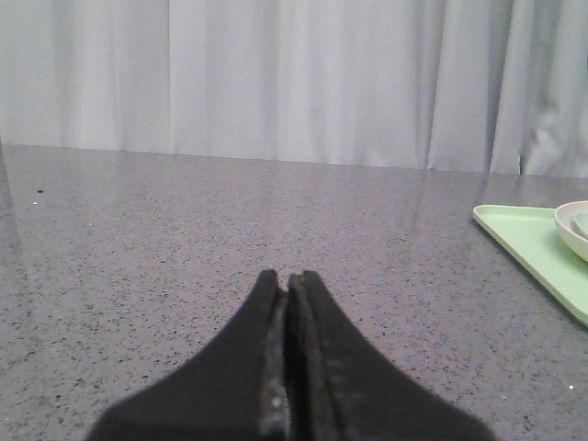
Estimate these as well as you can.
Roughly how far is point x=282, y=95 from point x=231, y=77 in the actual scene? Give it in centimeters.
approximately 8.6 centimeters
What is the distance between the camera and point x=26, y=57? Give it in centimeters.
approximately 72.1 centimeters
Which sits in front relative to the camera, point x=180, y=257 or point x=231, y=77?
point x=180, y=257
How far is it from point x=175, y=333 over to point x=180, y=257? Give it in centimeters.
approximately 11.1 centimeters
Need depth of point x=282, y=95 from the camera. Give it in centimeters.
approximately 73.9 centimeters
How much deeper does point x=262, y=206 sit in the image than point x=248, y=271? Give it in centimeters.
approximately 16.3 centimeters
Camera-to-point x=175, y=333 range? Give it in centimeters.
approximately 28.5 centimeters
